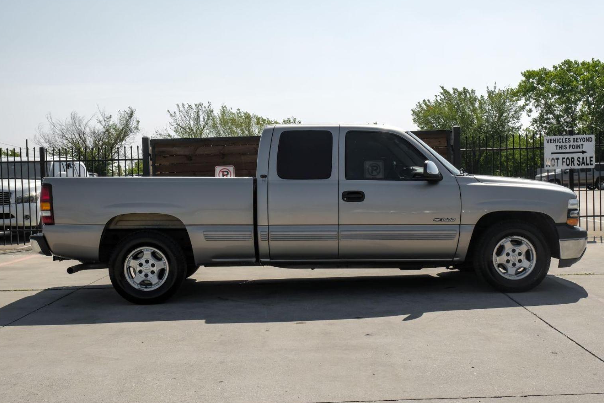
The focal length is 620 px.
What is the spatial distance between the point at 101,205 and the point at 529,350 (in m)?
4.66

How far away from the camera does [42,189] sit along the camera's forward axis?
6983 mm

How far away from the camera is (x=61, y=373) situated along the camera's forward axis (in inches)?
181

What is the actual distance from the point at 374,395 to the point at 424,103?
60.2 metres

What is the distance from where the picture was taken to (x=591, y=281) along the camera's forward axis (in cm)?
784

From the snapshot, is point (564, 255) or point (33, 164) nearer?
point (564, 255)

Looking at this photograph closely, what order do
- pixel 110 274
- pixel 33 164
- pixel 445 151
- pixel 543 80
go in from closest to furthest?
pixel 110 274 → pixel 445 151 → pixel 33 164 → pixel 543 80

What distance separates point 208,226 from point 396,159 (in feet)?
7.41

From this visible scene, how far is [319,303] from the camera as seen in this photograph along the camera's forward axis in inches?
272

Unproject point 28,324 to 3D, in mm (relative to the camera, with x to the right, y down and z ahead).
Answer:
(-2715, 1227, 6221)

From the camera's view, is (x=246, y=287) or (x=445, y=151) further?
(x=445, y=151)

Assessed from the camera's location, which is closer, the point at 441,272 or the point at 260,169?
the point at 260,169

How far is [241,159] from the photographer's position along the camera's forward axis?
13.8 meters

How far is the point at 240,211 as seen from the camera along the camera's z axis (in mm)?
6911

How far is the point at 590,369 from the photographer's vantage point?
173 inches

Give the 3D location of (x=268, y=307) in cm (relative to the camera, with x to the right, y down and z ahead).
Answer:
(-36, 115, 678)

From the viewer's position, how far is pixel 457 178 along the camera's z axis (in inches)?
279

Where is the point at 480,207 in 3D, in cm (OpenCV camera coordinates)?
(202, 7, 700)

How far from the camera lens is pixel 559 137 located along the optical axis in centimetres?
1315

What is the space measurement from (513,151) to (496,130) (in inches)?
1819

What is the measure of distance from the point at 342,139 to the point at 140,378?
3710mm

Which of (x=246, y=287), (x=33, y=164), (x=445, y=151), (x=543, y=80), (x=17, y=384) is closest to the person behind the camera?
(x=17, y=384)

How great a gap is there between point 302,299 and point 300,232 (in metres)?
0.82
